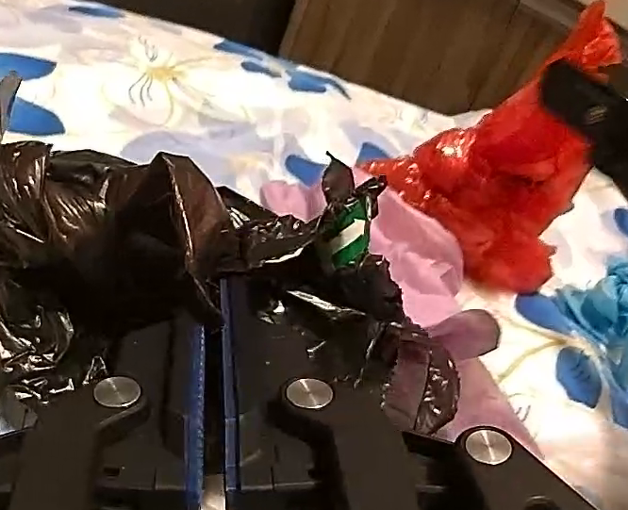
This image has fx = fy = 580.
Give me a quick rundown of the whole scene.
Black gripper parts with blue edging reach in from the bottom, next to crumpled shiny black plastic. A pink piece and a crumpled red plastic bag lie beyond it on a floral cloth, with something blue at the right edge. Another dark part touches the red bag at the upper right, and there's a brown wood-look surface behind.

At what distance from the camera does the point at (91, 459) appear?
About 2.6in

Tell me if the point at (323, 103) is farther away than the point at (552, 364).
Yep

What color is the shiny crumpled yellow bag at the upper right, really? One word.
Red

Please tell me the depth of the small green-and-white wrapper at (346, 236) as seen from the camera.
About 4.8in

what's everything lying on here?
A white cloth with a floral print

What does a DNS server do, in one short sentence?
It translates domain names into IP addresses.

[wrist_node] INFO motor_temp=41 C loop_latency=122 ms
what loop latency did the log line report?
122 ms

